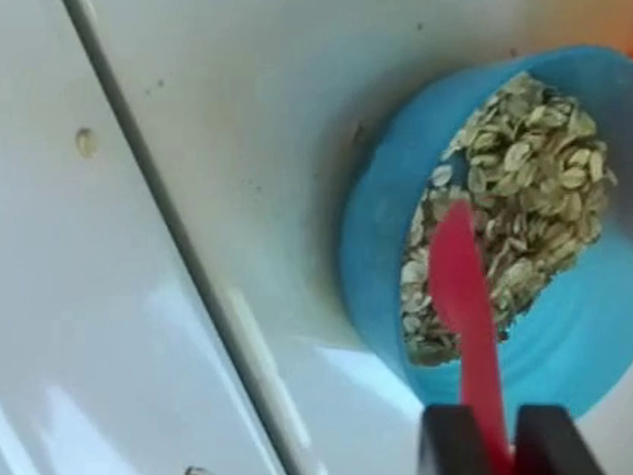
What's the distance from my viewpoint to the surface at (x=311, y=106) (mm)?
320 mm
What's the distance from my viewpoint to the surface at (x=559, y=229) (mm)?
362 mm
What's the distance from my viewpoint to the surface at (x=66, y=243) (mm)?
283 mm
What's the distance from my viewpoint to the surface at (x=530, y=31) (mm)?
365 mm
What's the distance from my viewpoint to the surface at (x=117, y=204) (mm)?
290 mm
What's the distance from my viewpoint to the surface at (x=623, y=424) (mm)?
463 mm
